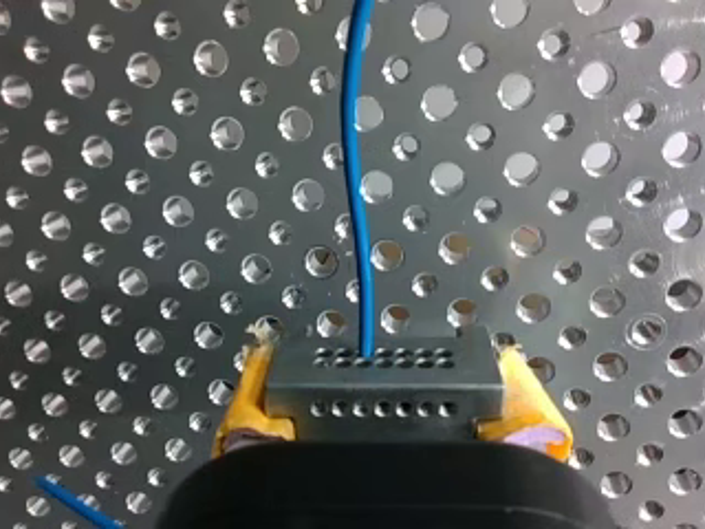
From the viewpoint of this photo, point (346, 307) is 19.9 centimeters away.
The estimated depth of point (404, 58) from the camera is 17.6 centimeters.
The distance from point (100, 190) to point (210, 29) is 5.9 centimeters.
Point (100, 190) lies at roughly 20.2 centimeters from the camera.
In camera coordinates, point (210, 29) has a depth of 18.2 centimeters.
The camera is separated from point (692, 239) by 17.7 centimeters.
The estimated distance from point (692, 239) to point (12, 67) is 19.6 centimeters.
